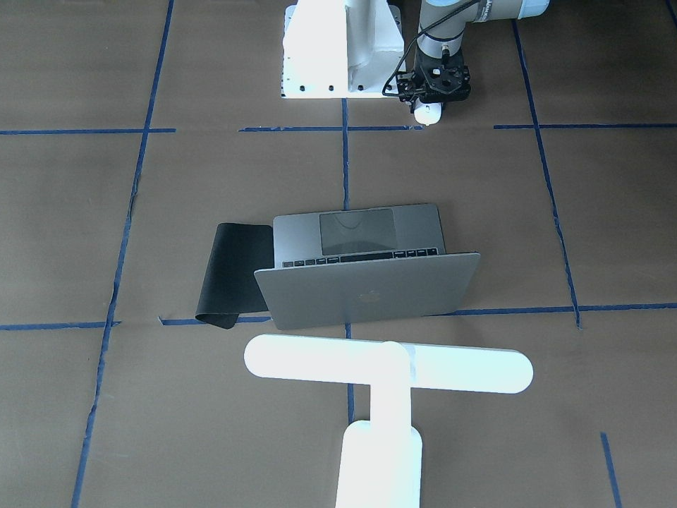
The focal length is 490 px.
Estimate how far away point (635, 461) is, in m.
0.756
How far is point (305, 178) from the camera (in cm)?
94.4
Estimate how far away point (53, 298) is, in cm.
81.9
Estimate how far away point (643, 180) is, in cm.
97.5
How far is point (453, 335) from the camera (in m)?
0.833
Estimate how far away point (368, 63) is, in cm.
104.5
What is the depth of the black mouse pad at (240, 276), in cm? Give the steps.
Edge pixels: (227, 330), (254, 223)
Actual size: about 19.9 cm
Size in the image = sqrt((254 - 227)^2 + (330 - 223)^2) = 110 px
Distance = focal length * actual size / size in the image = 490 * 19.9 / 110 = 88.6 cm
